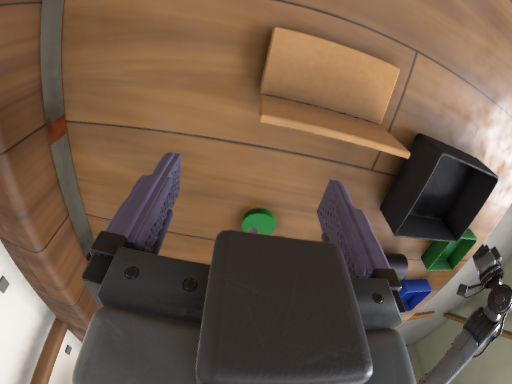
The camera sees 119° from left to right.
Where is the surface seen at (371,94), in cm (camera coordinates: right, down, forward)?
(10.5, -8.8, 19.5)

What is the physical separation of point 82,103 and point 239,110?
17.2 cm

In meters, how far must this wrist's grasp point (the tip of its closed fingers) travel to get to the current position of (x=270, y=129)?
0.092

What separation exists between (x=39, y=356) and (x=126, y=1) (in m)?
0.605

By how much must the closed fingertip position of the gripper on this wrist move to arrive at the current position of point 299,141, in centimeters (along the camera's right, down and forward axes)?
(4.4, -4.5, 7.9)

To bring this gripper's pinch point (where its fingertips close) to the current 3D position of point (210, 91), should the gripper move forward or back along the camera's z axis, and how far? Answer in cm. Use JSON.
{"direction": "forward", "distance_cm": 5.0}

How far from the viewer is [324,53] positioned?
17.7cm

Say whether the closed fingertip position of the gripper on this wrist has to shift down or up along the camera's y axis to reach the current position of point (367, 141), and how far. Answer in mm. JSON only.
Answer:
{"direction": "up", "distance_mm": 31}

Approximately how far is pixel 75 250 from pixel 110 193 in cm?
13.7

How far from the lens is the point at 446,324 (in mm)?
2494

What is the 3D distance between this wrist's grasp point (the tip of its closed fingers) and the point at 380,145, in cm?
9.6

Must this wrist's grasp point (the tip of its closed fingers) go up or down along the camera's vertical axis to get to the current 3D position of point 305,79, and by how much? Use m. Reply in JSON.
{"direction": "up", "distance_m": 0.090}

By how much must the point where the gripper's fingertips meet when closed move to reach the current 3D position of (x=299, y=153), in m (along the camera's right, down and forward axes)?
(0.046, -0.034, 0.086)

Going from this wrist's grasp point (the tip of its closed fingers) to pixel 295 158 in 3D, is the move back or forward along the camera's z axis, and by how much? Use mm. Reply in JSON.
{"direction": "forward", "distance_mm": 90}

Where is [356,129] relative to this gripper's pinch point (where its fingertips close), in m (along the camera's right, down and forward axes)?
(0.078, -0.042, 0.014)

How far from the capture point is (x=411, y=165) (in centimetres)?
22.9

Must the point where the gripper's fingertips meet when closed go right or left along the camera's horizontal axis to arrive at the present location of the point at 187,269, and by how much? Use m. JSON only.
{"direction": "left", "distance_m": 0.019}

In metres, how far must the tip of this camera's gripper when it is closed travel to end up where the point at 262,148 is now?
0.092

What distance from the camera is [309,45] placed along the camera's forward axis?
173mm

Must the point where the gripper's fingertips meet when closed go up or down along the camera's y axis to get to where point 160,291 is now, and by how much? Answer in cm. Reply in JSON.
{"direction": "down", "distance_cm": 3.2}
